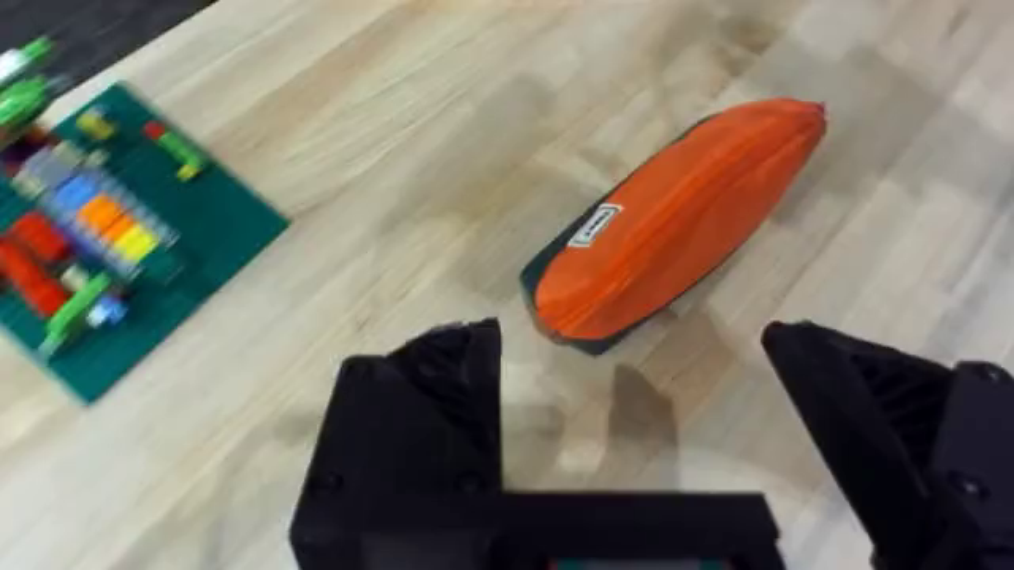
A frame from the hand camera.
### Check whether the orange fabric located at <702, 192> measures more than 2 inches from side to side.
yes

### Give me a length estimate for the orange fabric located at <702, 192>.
Roughly 8.5 inches at its longest.

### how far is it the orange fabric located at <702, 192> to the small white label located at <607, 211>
It's about 2.3 inches.

